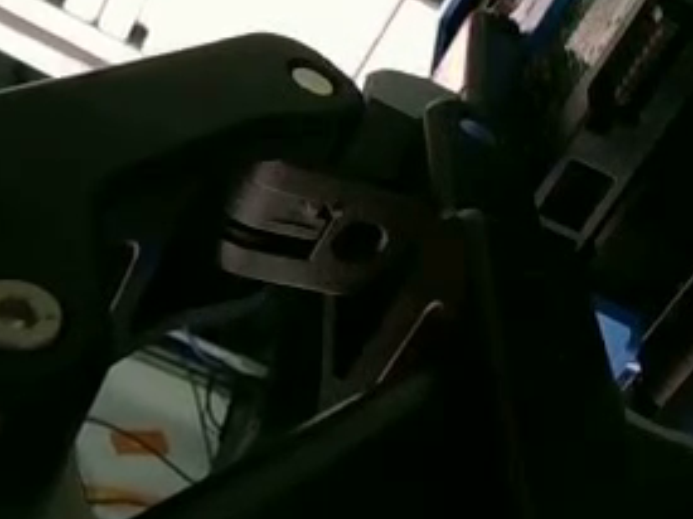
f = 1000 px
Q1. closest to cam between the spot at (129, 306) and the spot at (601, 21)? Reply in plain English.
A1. Going with the spot at (129, 306).

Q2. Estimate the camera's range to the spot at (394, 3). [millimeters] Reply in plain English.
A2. The camera is 466 mm from the spot at (394, 3).

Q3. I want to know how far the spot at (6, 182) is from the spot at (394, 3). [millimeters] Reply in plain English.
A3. It's about 400 mm.

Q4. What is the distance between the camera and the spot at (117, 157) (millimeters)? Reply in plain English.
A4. It's 92 mm away.

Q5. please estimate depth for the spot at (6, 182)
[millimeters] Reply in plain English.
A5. 85 mm, roughly.

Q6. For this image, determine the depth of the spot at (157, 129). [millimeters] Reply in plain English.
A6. It's about 97 mm away.

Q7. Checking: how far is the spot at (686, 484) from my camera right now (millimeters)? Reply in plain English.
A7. Approximately 85 mm.

